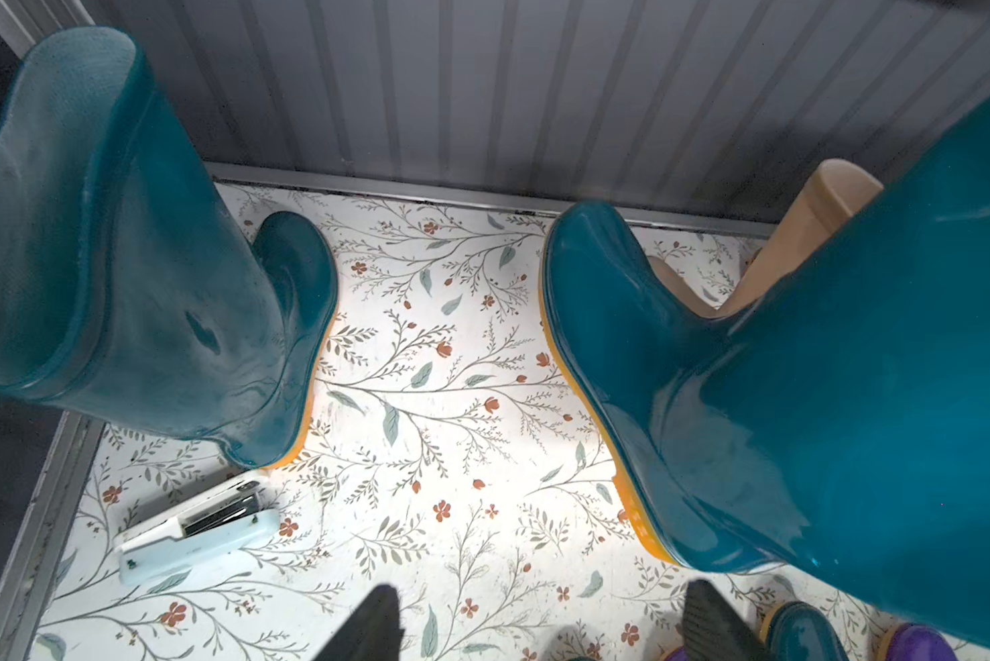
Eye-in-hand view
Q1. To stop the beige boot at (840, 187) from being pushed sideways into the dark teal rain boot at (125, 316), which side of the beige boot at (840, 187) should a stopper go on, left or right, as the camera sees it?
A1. left

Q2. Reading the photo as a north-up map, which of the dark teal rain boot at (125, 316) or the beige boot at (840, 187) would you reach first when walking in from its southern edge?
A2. the dark teal rain boot

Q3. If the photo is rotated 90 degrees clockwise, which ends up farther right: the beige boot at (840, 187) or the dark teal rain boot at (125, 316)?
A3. the beige boot

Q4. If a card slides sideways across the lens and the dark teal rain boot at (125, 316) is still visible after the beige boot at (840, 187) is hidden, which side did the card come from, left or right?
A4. right

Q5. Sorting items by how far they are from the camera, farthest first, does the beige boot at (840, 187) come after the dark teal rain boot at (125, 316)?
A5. no

